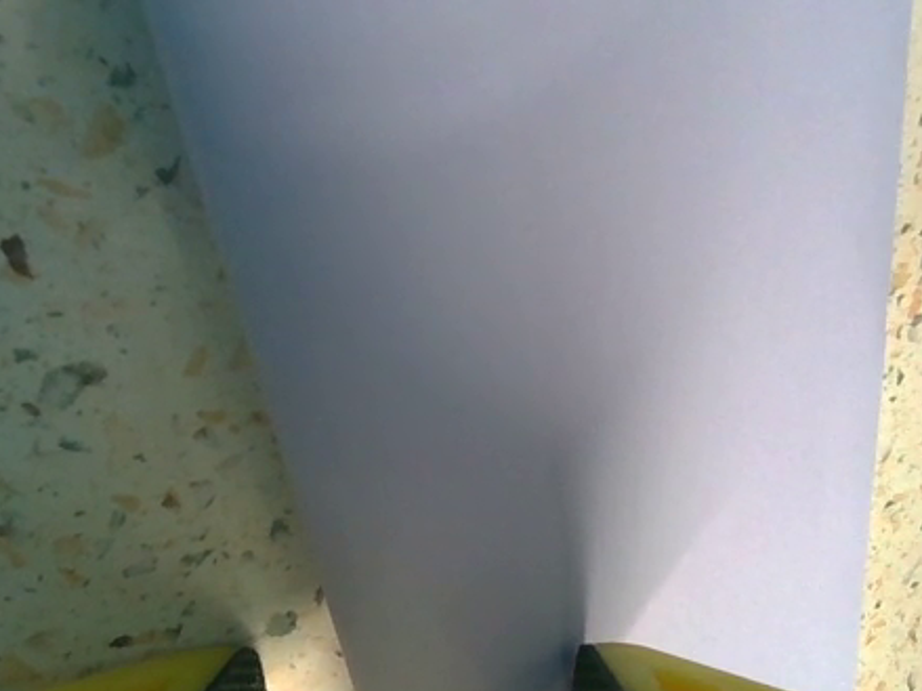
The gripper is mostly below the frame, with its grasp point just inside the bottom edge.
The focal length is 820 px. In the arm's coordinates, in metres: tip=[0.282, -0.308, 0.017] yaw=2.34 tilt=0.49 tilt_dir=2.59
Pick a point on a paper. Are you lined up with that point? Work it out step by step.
Paper: at (547, 150)
Going straight down, the gripper lands at: (396, 662)
Error right in the image: about 0.017 m
Error up in the image: about 0.058 m
Image right, in the arm's axes = (cos(yaw), sin(yaw)) = (cos(2.34), sin(2.34)) = (-0.696, 0.718)
Image up, in the arm's axes = (-sin(yaw), cos(yaw)) = (-0.718, -0.696)
Move = error right * image right + error up * image up = 0.017 * (-0.696, 0.718) + 0.058 * (-0.718, -0.696) = (-0.053, -0.028) m
Target = tip + move = (0.282, -0.308) + (-0.053, -0.028) = (0.229, -0.336) m
Length of the move = sqrt((-0.053)^2 + (-0.028)^2) = 0.060 m
Lined up (within 0.02 m)? 0.060 >= 0.02, so no
